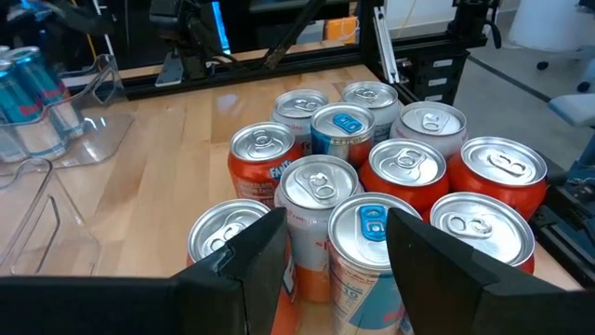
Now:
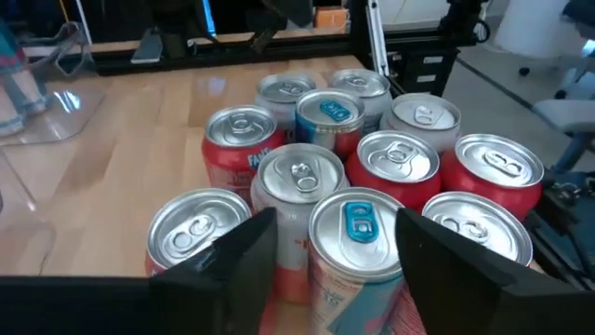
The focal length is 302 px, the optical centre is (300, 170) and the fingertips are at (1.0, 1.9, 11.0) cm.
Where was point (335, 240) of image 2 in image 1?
[352, 240]
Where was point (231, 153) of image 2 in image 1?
[254, 166]
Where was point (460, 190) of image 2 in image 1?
[467, 190]
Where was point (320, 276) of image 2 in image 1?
[340, 273]
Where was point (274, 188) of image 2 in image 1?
[295, 196]
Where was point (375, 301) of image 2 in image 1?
[390, 292]
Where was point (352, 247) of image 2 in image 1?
[367, 245]
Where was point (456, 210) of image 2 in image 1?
[463, 209]
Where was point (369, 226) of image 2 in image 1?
[381, 226]
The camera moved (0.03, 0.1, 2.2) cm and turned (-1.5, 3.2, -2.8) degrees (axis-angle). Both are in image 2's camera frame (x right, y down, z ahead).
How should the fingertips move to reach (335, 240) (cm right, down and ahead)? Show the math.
In image 1: (352, 240)
Lens distortion: small
Corrected for the turn = (352, 240) rotated by (1.5, -3.2, 2.8) degrees = (331, 233)
Parallax in y = 233 − 240 = -7 px, too small to triangulate
Depth ≈ 14.1 cm
Right of the camera = (x − centre x) × depth / focal length = (335 − 300) × 14.1 / 302 = 1.6 cm
Down from the camera = (y − centre y) × depth / focal length = (240 − 170) × 14.1 / 302 = 3.3 cm
Offset = (right, down, depth) − fingertips = (1.6, 3.3, 14.1) − (1.0, 1.9, 11.0) = (0.6, 1.4, 3.1) cm
Between the fingers? no
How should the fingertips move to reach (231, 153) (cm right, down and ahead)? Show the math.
In image 1: (254, 166)
Lens distortion: small
Corrected for the turn = (254, 166) rotated by (1.5, -3.2, 2.8) degrees = (237, 155)
Parallax in x = 237 − 231 = 6 px, too small to triangulate
Depth ≈ 21.1 cm
Right of the camera = (x − centre x) × depth / focal length = (231 − 300) × 21.1 / 302 = -4.8 cm
Down from the camera = (y − centre y) × depth / focal length = (153 − 170) × 21.1 / 302 = -1.2 cm
Offset = (right, down, depth) − fingertips = (-4.8, -1.2, 21.1) − (1.0, 1.9, 11.0) = (-5.8, -3.1, 10.1) cm
Between the fingers? no
